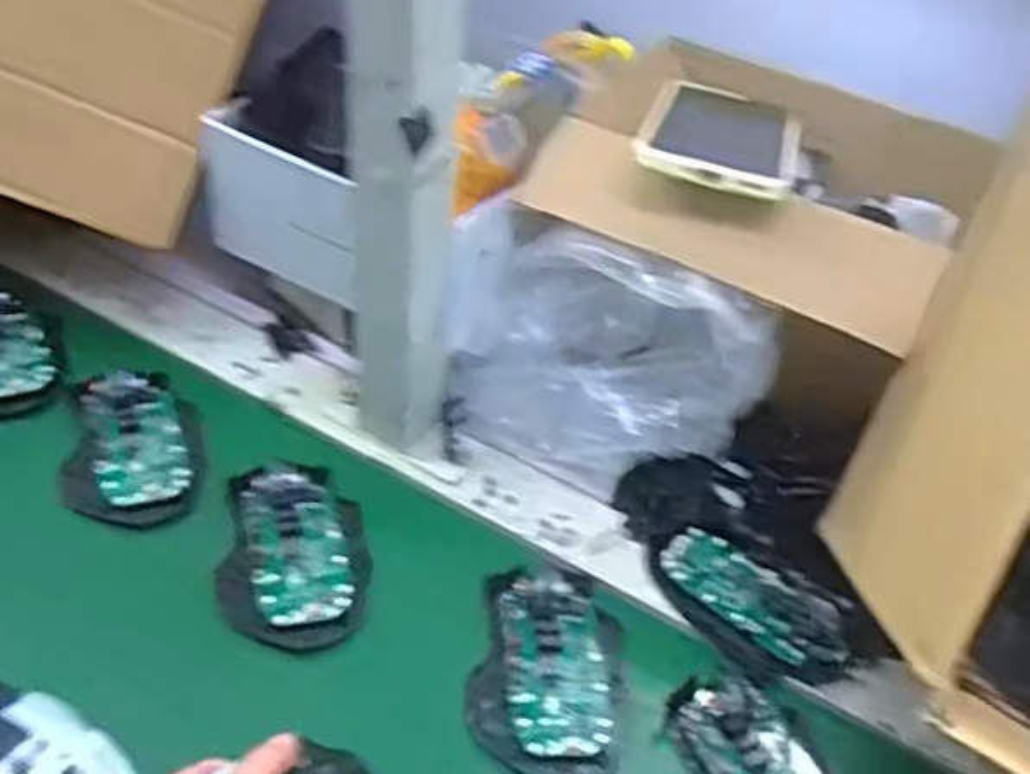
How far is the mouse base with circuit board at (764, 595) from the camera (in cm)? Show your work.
Opposite edges: (648, 548), (853, 665)
True span across the view ≈ 12.2 cm
Span in pixels = √((853 − 648)² + (665 − 548)²) = 236 px
Focal length ≈ 1090 px
Distance = focal length × true span / span in pixels = 1090 × 12.2 / 236 = 56.3 cm
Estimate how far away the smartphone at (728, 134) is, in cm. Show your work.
Opposite edges: (645, 118), (798, 163)
True span across the view ≈ 9.0 cm
Span in pixels = √((798 − 645)² + (163 − 118)²) = 159 px
Distance = focal length × true span / span in pixels = 1090 × 9.0 / 159 = 61.7 cm
